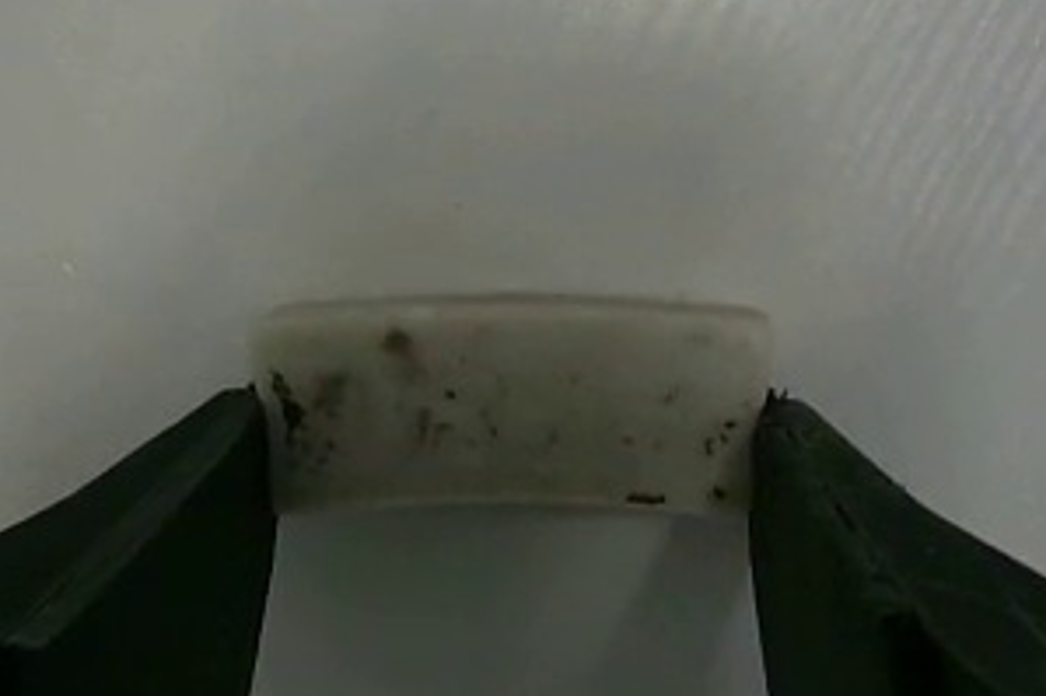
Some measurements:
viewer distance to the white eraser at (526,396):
13.8 centimeters.
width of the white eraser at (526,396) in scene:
2.1 centimeters.
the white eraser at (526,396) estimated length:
5.0 centimeters.
